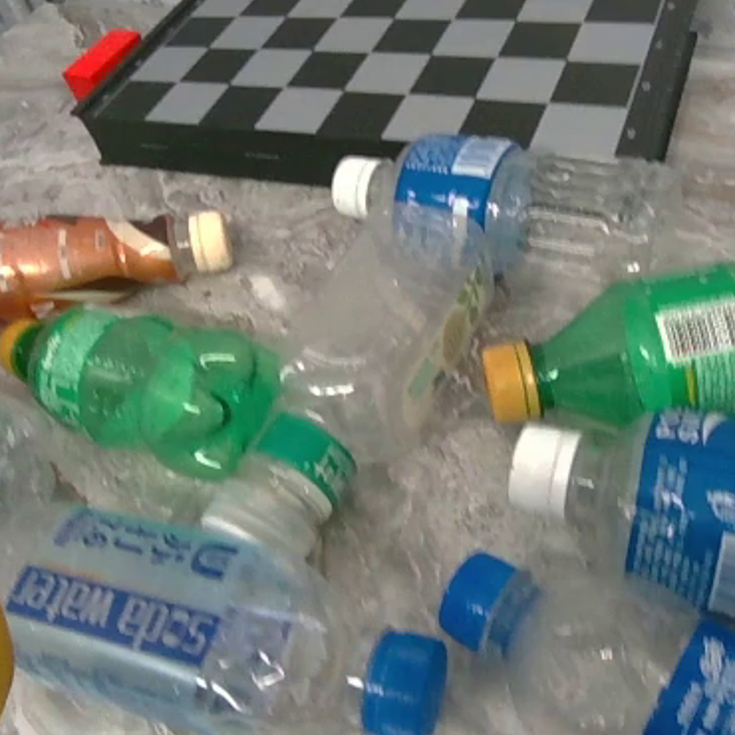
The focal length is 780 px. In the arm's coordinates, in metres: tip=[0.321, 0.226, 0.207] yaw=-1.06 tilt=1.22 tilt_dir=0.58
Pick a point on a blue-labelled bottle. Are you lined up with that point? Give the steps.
Blue-labelled bottle: at (718, 515)
Going straight down, the gripper lands: below the picture
Error right in the picture: about 0.072 m
Error up in the picture: about 0.075 m
Picture right, in the arm's axes = (cos(yaw), sin(yaw)) = (cos(-1.06), sin(-1.06)) = (0.489, -0.872)
Picture up, in the arm's axes = (-sin(yaw), cos(yaw)) = (0.872, 0.489)
Move = error right * picture right + error up * picture up = 0.072 * (0.489, -0.872) + 0.075 * (0.872, 0.489) = (0.101, -0.026) m
Goal = tip + move = (0.321, 0.226) + (0.101, -0.026) = (0.422, 0.200) m
Distance to move = sqrt(0.101^2 + (-0.026)^2) = 0.104 m
Lined up (within 0.02 m)? 0.104 >= 0.02, so no
